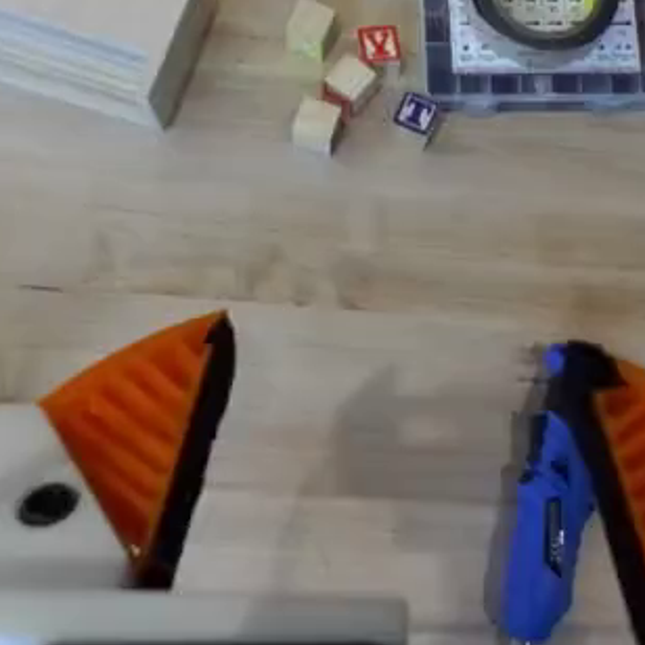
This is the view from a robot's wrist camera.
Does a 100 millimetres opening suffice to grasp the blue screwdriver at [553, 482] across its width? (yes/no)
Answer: yes
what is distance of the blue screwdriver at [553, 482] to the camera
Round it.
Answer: 52 centimetres
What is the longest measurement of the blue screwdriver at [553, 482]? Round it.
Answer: 15 centimetres
